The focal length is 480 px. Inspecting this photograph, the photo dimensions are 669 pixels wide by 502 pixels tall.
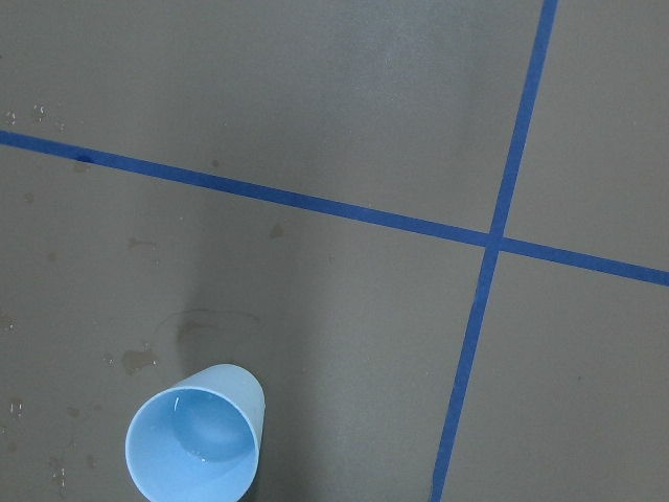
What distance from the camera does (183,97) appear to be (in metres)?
0.34

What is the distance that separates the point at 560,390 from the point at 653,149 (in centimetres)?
18.4

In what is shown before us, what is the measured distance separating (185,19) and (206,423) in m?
0.29

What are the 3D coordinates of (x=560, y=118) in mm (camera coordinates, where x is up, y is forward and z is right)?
(92, 338, 159)

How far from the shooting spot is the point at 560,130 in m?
0.34

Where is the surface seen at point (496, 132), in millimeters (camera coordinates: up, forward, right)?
(82, 340, 114)

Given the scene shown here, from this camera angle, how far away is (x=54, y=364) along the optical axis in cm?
36.0

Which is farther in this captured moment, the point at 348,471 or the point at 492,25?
the point at 348,471

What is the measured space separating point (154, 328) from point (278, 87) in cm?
19.8

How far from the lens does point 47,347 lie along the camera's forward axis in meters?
0.36

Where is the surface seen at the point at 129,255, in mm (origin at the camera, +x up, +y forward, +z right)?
(-5, 353, -151)

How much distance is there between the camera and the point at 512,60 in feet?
1.10

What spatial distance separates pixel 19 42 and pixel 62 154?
85 millimetres

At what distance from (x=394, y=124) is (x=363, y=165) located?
36mm

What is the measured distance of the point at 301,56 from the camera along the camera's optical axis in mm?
341

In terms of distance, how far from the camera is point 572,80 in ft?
1.10

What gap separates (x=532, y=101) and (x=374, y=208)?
5.23 inches

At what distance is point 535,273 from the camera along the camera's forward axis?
1.134 feet

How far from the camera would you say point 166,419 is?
12.68 inches
